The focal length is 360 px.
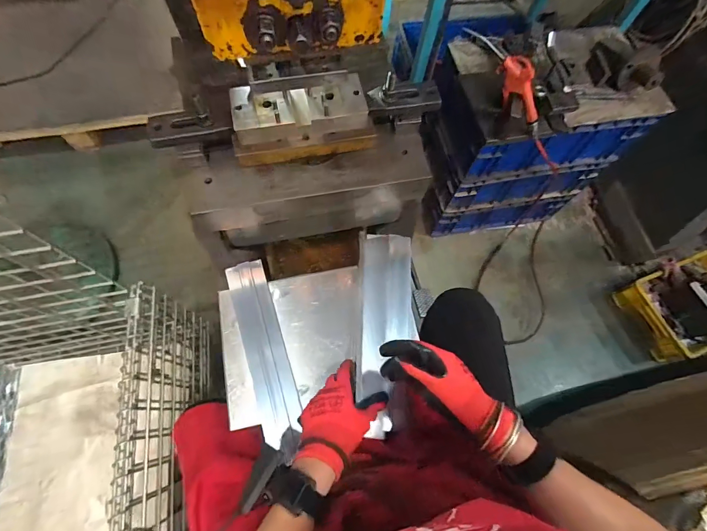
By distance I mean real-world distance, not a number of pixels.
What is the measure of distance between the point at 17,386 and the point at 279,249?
2.466 ft

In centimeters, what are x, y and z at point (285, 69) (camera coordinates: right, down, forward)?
(-8.2, -23.5, 43.1)

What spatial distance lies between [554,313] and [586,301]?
4.25 inches

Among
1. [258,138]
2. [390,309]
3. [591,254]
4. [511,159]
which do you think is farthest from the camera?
[591,254]

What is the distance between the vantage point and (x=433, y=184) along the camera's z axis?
1.149m

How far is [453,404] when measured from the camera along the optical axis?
0.388 meters

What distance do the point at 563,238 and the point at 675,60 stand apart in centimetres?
59.6

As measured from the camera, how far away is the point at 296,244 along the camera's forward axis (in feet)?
3.900

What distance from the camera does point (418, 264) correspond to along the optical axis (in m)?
1.231

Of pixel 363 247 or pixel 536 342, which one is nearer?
pixel 363 247

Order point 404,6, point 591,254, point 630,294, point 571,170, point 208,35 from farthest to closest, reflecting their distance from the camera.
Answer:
1. point 404,6
2. point 591,254
3. point 630,294
4. point 571,170
5. point 208,35

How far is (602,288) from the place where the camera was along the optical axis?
1233 mm

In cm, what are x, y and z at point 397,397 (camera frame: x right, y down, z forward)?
(6.8, 20.3, 55.7)

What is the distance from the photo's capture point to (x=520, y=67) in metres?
0.680

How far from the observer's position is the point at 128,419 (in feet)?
1.967

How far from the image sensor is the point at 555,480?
359 mm

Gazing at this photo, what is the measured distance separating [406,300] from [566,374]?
0.875 m

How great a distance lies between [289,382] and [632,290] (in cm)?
117.4

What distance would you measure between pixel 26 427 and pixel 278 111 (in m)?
1.010

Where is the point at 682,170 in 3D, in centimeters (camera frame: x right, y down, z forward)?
(104.6, -30.0, 114.5)

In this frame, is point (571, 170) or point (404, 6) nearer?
point (571, 170)

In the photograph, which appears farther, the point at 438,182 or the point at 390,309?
the point at 438,182

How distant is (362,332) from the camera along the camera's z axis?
0.621 m
